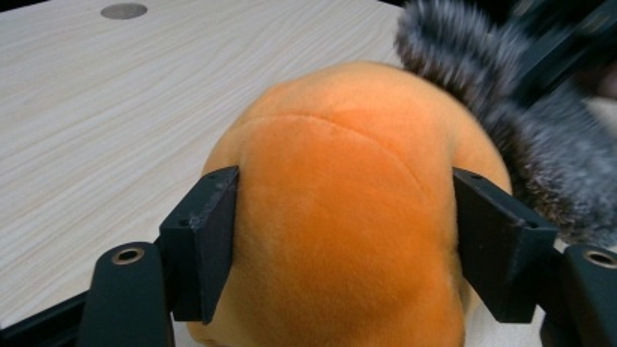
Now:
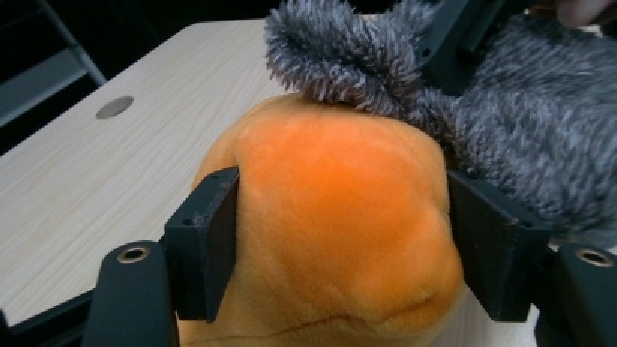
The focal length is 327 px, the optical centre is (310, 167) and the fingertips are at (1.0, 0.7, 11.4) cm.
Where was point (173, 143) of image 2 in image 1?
[192, 64]
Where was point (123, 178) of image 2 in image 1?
[130, 82]
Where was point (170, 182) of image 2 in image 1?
[185, 101]
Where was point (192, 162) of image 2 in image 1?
[213, 89]
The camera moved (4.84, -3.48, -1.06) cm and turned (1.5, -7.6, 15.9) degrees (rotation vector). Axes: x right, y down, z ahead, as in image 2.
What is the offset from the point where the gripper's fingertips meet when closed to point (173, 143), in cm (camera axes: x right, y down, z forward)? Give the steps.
In image 1: (192, 64)
Lens distortion: small
Without the rotation = (192, 64) rotated by (-1.5, 7.6, -15.9) degrees = (218, 106)
Disparity in x = 218 - 173 = 45 px
Pixels from centre = 218 - 310 = -92 px
Depth = (focal length * move right - pixels from centre * move ahead) / disparity = (327 * 4.84 - (-92) * (-1.06)) / 45 = (1582.68 - 97.52) / 45 = 1485.16 / 45 = 33.0 cm
Right of the camera = (x - centre x) * depth / focal length = (173 - 310) * 33.0 / 327 = -13.8 cm
Down from the camera = (y - centre y) * depth / focal length = (143 - 167) * 33.0 / 327 = -2.4 cm
From the fingertips = (right, down, depth) - fingertips = (-13.8, -2.4, 33.0) - (1.0, 0.7, 11.4) = (-14.8, -3.1, 21.6) cm
Would the fingertips close on that exact spot? no
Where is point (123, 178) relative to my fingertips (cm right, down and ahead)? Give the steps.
In image 1: (130, 82)
Lens distortion: small
Without the rotation = (130, 82) rotated by (-1.5, 7.6, -15.9) degrees = (169, 139)
Disparity in x = 169 - 123 = 46 px
Pixels from centre = 169 - 310 = -141 px
Depth = (focal length * move right - pixels from centre * move ahead) / disparity = (327 * 4.84 - (-141) * (-1.06)) / 46 = (1582.68 - 149.46) / 46 = 1433.22 / 46 = 31.2 cm
Right of the camera = (x - centre x) * depth / focal length = (123 - 310) * 31.2 / 327 = -17.8 cm
Down from the camera = (y - centre y) * depth / focal length = (178 - 167) * 31.2 / 327 = 1.0 cm
From the fingertips = (right, down, depth) - fingertips = (-17.8, 1.0, 31.2) - (1.0, 0.7, 11.4) = (-18.8, 0.3, 19.8) cm
Would the fingertips close on that exact spot? no
